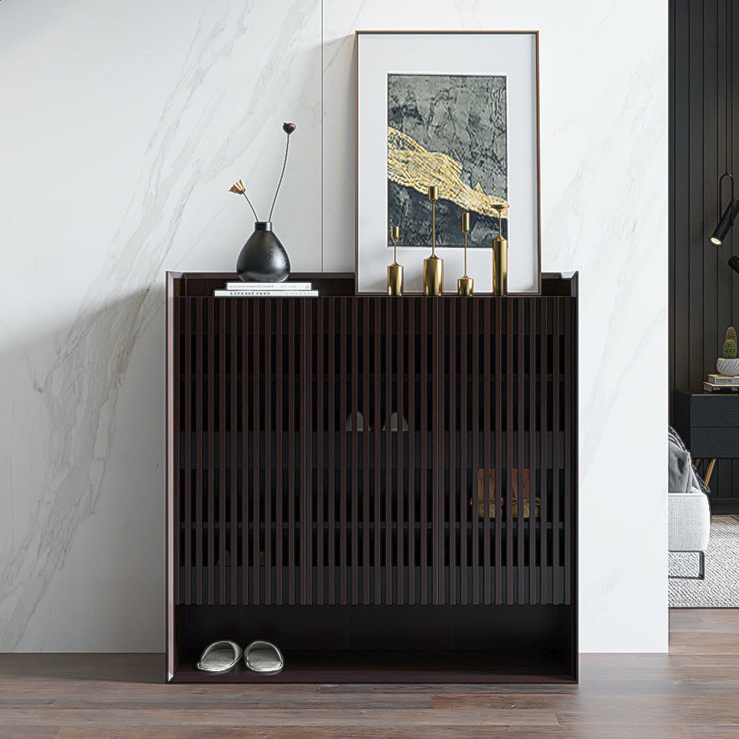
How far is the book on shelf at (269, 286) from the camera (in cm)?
248.8
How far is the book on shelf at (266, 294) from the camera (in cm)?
247.9
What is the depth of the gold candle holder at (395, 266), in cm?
262.9
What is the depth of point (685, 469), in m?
3.568
